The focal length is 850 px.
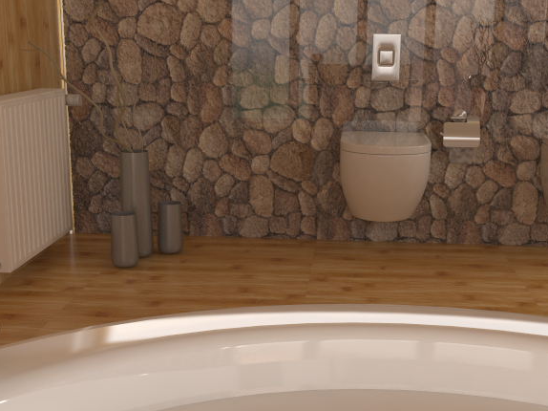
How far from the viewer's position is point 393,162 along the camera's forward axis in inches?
130

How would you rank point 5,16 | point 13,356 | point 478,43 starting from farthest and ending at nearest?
point 478,43, point 5,16, point 13,356

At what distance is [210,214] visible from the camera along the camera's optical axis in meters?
3.94

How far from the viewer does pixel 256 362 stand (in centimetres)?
72

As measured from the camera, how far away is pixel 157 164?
392 cm

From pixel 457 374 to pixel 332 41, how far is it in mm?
3137

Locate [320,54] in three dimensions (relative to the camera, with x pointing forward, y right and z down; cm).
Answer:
(375, 20, -66)

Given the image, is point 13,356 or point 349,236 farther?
point 349,236

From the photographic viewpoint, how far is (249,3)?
374 centimetres

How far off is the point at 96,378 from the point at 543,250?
3.39 m

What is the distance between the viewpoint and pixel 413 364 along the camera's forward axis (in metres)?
0.73

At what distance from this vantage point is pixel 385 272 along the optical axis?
3.40 meters

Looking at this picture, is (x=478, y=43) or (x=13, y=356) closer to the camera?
(x=13, y=356)

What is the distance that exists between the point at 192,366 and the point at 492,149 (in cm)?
326

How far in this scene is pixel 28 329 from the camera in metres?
2.73

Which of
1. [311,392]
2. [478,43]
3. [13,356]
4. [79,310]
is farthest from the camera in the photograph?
[478,43]

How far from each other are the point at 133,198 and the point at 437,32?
1.48 meters

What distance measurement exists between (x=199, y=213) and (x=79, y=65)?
852 millimetres

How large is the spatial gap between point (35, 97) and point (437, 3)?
5.63ft

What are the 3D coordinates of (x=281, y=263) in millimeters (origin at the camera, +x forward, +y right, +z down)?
(3537, 30, 242)

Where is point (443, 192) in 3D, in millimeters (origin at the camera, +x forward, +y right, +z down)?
(3822, 766, -57)

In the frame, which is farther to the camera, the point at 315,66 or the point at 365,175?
the point at 315,66

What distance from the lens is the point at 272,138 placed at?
3845 millimetres
